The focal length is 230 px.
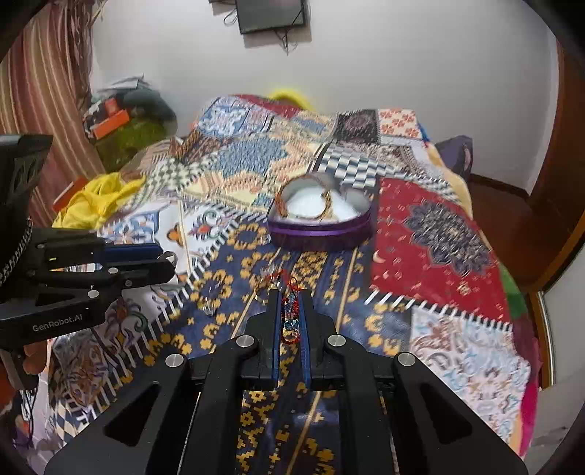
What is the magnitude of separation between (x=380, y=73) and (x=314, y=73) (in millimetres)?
390

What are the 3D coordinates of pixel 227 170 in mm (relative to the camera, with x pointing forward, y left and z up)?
(329, 89, 109)

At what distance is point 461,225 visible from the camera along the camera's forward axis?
20.9 centimetres

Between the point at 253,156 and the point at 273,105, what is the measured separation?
469 millimetres

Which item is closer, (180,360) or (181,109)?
(180,360)

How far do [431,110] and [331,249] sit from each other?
4.713 ft

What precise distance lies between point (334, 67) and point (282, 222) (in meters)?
1.32

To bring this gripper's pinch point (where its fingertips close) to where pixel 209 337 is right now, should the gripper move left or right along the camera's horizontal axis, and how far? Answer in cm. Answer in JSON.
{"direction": "left", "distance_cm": 5.8}

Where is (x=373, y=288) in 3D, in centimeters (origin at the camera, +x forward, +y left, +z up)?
(15.9, -6.7, -3.5)

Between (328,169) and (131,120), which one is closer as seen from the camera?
(328,169)

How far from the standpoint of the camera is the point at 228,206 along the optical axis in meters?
0.28

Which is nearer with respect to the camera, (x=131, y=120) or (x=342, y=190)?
(x=342, y=190)

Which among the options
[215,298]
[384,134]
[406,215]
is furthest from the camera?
[384,134]

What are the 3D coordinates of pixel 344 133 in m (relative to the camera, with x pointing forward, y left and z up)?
(0.604, -0.177, 0.321)

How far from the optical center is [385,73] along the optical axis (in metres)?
0.94

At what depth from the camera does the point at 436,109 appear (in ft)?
3.24

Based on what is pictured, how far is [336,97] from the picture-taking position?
114.8cm

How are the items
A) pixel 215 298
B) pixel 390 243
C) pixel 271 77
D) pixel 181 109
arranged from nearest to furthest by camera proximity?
pixel 215 298 < pixel 390 243 < pixel 271 77 < pixel 181 109

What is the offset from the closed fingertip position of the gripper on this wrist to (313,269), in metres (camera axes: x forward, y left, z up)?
(0.059, -0.023, 0.013)

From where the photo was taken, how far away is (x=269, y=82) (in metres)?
1.17

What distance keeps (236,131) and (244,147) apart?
24.5 cm

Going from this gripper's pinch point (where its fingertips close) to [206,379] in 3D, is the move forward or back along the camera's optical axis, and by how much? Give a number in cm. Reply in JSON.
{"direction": "back", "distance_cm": 7.2}

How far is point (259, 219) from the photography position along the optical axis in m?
0.26

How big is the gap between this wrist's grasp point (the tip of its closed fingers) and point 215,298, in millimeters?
80

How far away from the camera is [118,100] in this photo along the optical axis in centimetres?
101.0

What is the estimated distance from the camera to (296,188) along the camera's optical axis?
245 mm

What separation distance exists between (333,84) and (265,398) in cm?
145.5
